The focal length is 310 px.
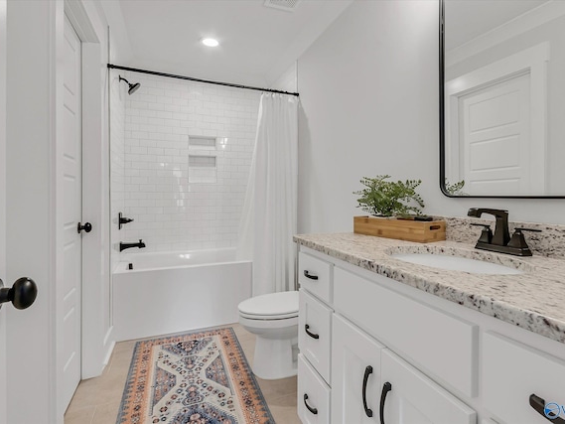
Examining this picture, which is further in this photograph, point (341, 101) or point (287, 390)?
point (341, 101)

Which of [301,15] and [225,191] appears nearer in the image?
[301,15]

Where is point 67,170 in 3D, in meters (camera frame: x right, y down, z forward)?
(-1.11, -0.21, 1.60)

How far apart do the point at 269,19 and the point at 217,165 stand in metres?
1.68

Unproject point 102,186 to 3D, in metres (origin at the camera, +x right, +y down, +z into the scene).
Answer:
(-1.14, -0.16, 1.96)

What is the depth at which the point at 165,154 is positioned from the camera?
11.1 feet

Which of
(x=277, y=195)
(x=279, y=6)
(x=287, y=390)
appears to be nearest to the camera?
(x=287, y=390)

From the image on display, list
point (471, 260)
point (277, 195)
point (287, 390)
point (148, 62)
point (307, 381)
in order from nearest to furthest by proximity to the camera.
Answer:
point (471, 260)
point (307, 381)
point (287, 390)
point (277, 195)
point (148, 62)

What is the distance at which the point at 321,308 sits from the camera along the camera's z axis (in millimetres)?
1212

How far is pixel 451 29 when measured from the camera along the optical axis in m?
1.35

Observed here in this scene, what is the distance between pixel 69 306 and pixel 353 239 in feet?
5.05

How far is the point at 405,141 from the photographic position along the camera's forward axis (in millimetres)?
1623

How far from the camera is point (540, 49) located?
102 cm

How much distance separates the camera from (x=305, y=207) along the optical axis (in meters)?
2.77

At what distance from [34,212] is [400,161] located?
1.57 meters

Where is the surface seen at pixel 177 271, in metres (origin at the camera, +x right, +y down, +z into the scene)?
(-0.86, 0.49, 2.53)

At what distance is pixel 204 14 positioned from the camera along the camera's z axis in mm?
2334

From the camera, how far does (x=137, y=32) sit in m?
2.62

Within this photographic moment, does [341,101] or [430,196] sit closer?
[430,196]

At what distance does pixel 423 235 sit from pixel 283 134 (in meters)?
1.75

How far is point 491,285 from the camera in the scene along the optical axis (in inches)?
25.4

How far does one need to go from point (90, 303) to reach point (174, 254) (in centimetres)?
150

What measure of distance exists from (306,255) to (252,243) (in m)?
1.49
